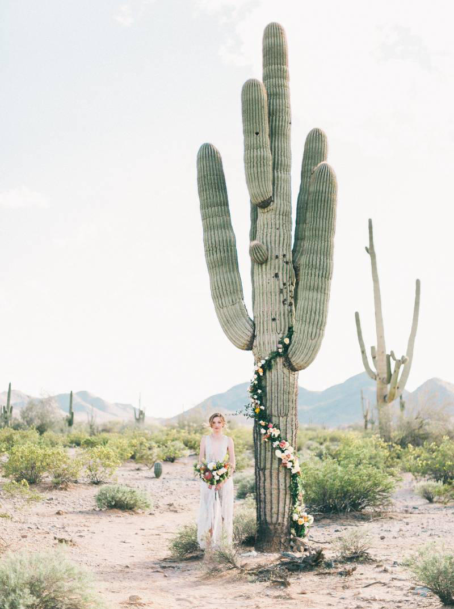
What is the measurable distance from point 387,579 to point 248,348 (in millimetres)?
3240

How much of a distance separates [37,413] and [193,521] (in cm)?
1721

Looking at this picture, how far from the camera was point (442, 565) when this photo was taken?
564 cm

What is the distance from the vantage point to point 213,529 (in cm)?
793

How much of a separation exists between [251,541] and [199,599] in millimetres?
2175

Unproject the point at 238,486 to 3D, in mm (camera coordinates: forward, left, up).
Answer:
(13883, -228, -3754)

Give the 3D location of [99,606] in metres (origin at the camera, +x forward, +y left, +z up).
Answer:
(5.19, 0.98, -2.33)

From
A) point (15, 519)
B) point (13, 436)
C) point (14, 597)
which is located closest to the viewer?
point (14, 597)

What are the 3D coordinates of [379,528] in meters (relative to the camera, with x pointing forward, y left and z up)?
(10.05, -2.28, -3.35)

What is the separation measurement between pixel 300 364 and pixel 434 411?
16.8 m

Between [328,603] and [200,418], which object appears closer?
[328,603]

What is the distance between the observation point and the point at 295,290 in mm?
8867

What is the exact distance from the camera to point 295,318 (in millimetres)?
8500

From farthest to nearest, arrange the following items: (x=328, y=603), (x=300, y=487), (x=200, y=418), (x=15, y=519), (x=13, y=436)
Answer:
(x=200, y=418)
(x=13, y=436)
(x=15, y=519)
(x=300, y=487)
(x=328, y=603)

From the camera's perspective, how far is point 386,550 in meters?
8.37

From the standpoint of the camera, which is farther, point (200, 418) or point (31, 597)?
point (200, 418)

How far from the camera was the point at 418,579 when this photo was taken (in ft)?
19.5

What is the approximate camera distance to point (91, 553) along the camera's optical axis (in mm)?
8383

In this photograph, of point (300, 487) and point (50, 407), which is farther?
point (50, 407)

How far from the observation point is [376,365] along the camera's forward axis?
63.4 ft

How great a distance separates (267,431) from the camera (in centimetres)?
820

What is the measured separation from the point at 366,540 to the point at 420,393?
17.8m

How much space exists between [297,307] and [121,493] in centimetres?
525
